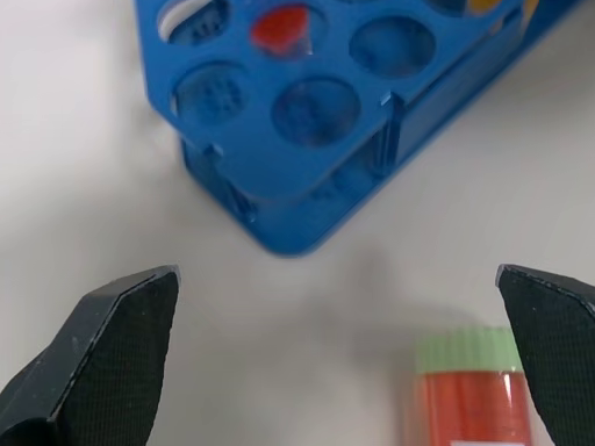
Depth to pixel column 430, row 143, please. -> Looks like 0.190 meters.
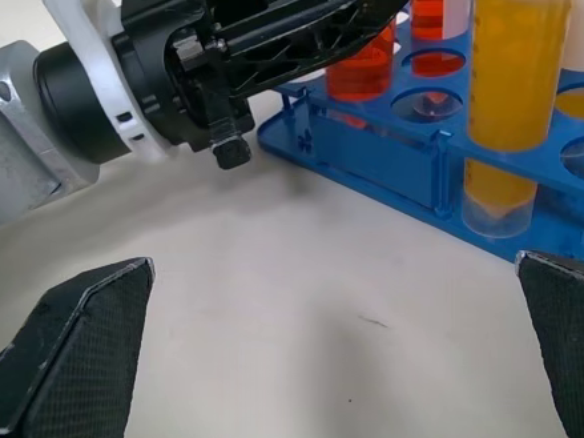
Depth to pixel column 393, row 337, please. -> Looks like 0.184 meters.
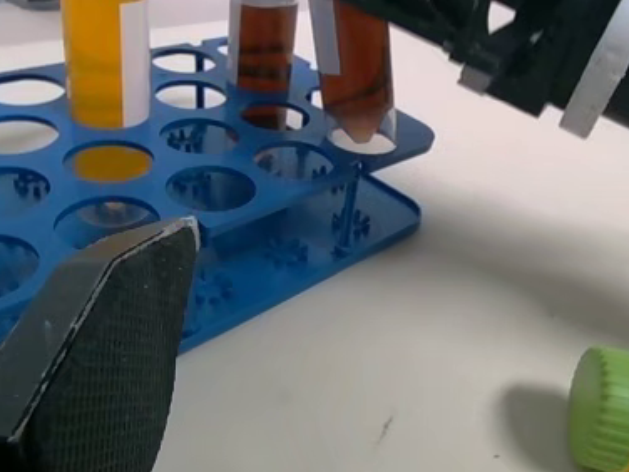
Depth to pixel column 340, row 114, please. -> Looks like 0.239 meters.
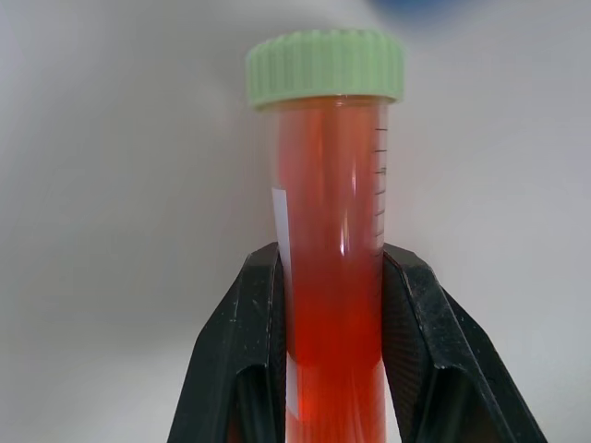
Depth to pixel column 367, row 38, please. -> Looks like 0.066 meters.
